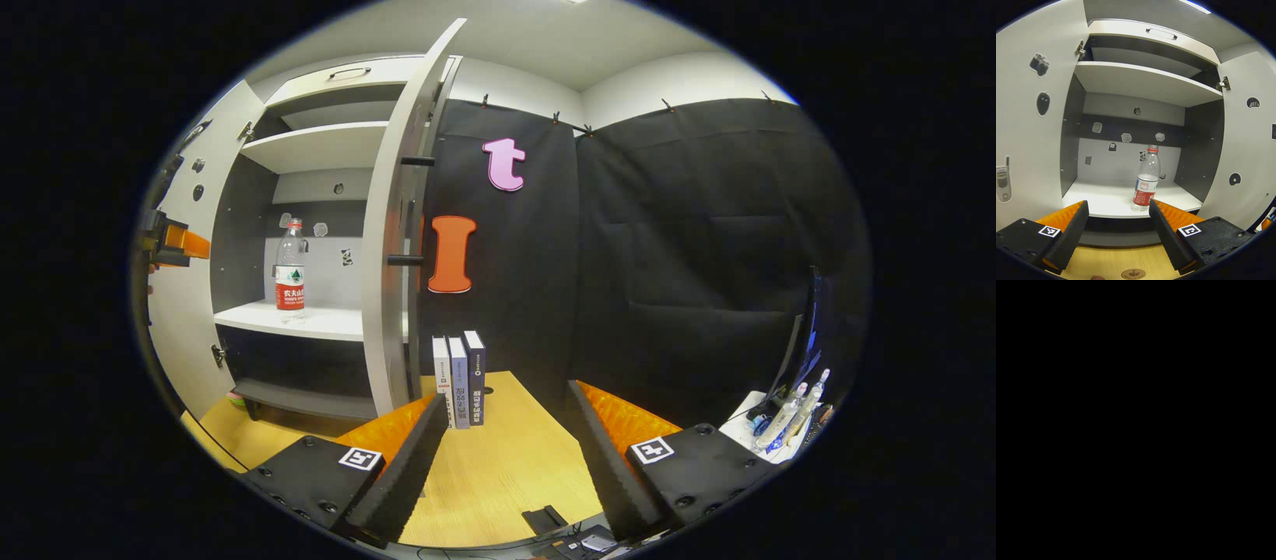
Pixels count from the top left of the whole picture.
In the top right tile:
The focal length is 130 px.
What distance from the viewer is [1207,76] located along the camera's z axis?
1.310 ft

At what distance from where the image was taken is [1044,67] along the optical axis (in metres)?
0.116

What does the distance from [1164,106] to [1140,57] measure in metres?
0.288

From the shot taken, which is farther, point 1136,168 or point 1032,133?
point 1136,168

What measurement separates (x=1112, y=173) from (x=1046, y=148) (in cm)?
42.0

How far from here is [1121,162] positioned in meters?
0.567

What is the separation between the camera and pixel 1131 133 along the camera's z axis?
0.566 metres

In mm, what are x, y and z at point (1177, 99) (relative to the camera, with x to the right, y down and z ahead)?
(189, -199, 502)

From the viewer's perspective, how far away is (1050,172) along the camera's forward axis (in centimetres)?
19.4

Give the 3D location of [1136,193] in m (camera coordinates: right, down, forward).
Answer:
(0.005, 0.171, 0.320)

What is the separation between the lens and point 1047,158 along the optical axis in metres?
0.185

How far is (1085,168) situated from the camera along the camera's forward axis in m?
0.531

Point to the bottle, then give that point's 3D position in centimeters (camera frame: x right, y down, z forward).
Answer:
(1147, 179), at (3.1, 11.4, 30.6)

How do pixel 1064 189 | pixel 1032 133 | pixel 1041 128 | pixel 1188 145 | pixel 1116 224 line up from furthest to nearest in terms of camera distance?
pixel 1188 145 → pixel 1116 224 → pixel 1064 189 → pixel 1041 128 → pixel 1032 133

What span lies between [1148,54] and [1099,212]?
0.639m

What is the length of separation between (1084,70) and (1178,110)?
48.9 cm

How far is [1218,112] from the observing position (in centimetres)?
37.7

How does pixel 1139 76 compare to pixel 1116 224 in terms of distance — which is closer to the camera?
pixel 1139 76
